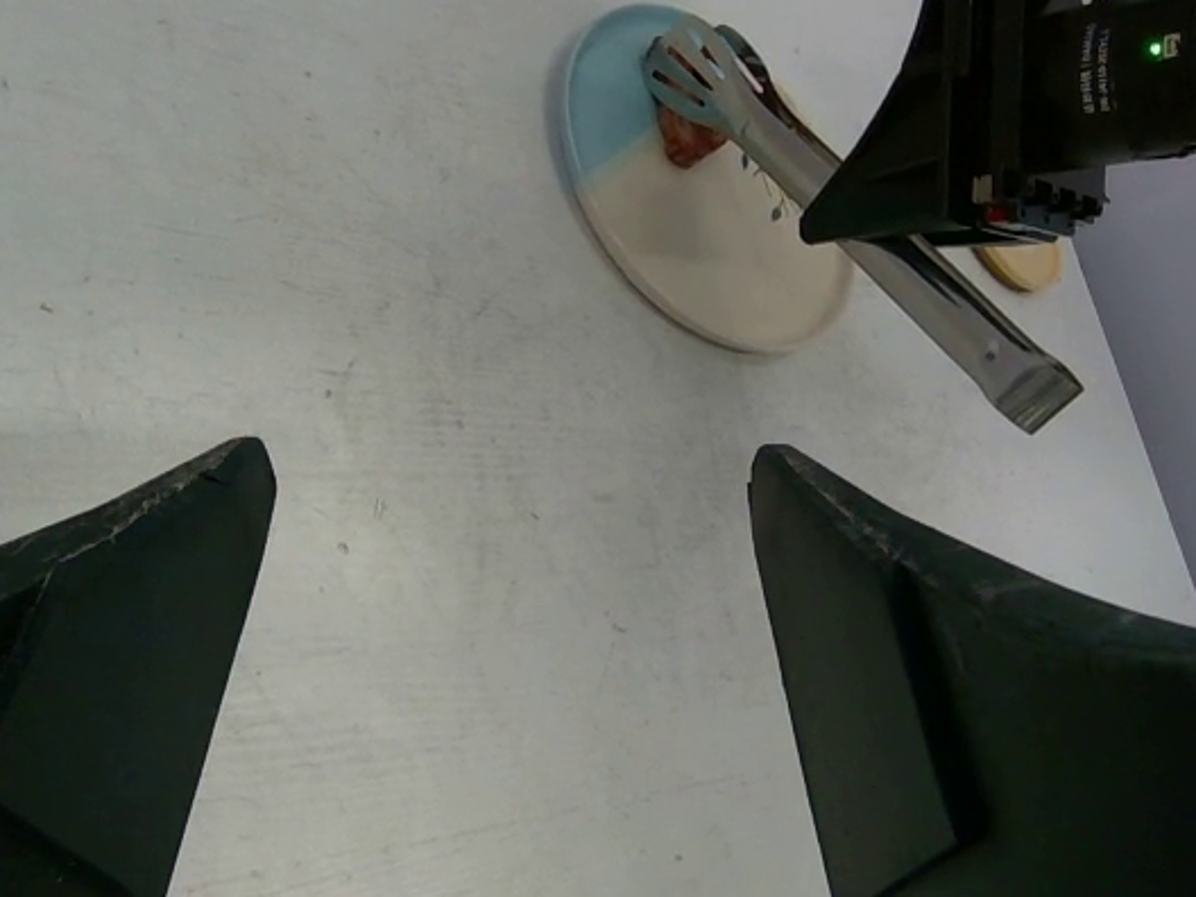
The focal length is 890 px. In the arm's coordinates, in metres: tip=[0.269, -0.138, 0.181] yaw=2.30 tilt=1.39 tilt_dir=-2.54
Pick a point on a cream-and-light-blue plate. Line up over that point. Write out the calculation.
Cream-and-light-blue plate: at (703, 238)
Spot straight below the gripper: (210, 617)
Error right in the image: about 0.211 m
Error up in the image: about 0.211 m
Image right, in the arm's axes = (cos(yaw), sin(yaw)) = (cos(2.30), sin(2.30)) = (-0.666, 0.746)
Image up, in the arm's axes = (-sin(yaw), cos(yaw)) = (-0.746, -0.666)
Move = error right * image right + error up * image up = 0.211 * (-0.666, 0.746) + 0.211 * (-0.746, -0.666) = (-0.298, 0.017) m
Target = tip + move = (0.269, -0.138) + (-0.298, 0.017) = (-0.029, -0.121) m
Length of the move = sqrt((-0.298)^2 + 0.017^2) = 0.298 m
Lined up to begin with (within 0.02 m)? 0.298 >= 0.02, so no
